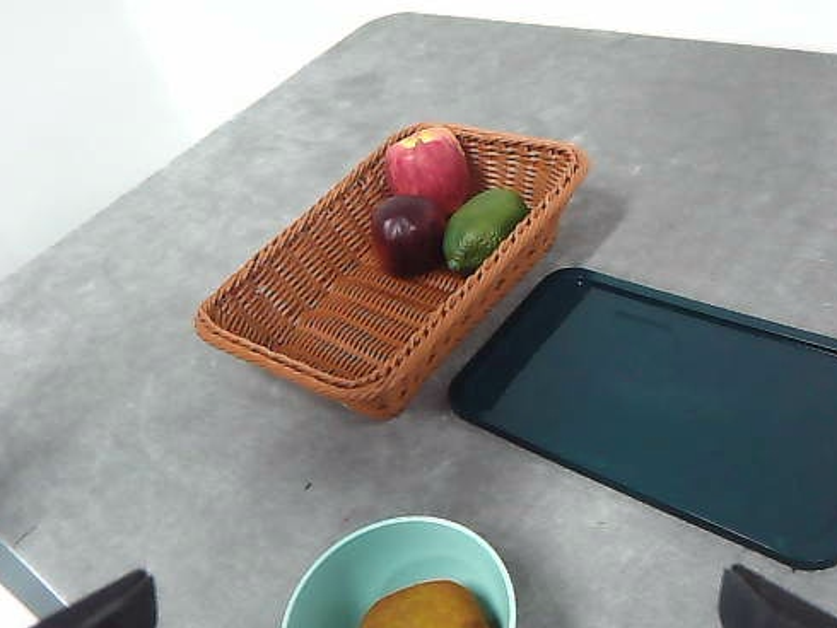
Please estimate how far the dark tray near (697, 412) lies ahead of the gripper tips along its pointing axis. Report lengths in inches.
To be level with the dark tray, the gripper must still advance 13.6 in.
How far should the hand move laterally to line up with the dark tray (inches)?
Seen from the wrist camera, the dark tray is offset from the fingertips by 6.4 in to the right.
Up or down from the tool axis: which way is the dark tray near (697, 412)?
For pointing at the dark tray near (697, 412), the required vertical shift in the gripper's own frame is down.
